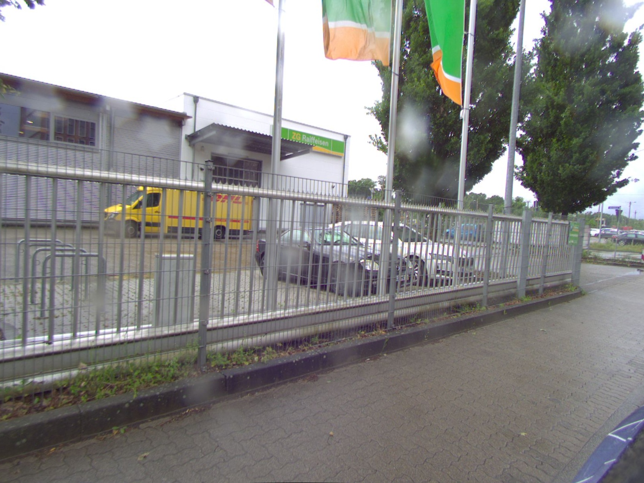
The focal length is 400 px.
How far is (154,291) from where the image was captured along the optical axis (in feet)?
23.4

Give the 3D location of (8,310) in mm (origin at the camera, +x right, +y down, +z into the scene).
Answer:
(-4223, 892, 5150)

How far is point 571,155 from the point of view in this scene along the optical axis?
21.2 m

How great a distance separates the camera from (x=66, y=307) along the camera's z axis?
5444 millimetres

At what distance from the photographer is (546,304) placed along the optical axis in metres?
7.73

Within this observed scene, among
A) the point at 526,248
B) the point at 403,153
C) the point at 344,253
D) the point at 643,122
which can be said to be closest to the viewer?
the point at 344,253

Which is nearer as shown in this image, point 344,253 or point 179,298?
point 344,253

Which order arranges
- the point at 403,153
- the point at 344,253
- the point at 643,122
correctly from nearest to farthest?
the point at 344,253
the point at 403,153
the point at 643,122

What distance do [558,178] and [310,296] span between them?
59.6 ft

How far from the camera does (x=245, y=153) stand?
26923 millimetres

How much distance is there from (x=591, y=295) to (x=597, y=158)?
12.9 metres

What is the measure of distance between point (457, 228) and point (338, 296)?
8.18 feet

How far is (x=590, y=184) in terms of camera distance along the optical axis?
19.7 metres

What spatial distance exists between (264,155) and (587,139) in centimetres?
1865

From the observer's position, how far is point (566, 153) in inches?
787

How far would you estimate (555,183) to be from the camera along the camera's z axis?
20.6 meters

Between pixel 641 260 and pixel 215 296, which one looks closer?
pixel 215 296

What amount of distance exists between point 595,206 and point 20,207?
81.4 feet

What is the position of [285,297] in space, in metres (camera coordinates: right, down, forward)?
(-0.66, 0.97, 7.13)

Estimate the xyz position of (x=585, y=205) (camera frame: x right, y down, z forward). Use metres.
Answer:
(13.14, -1.77, 20.75)

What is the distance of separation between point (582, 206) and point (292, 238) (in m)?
21.6

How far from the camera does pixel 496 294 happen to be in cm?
695
